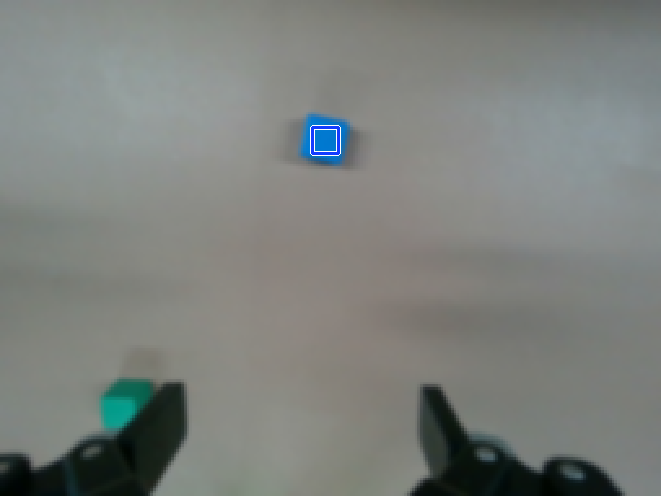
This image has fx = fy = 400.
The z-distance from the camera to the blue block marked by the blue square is eighteen inches.
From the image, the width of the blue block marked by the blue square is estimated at two inches.
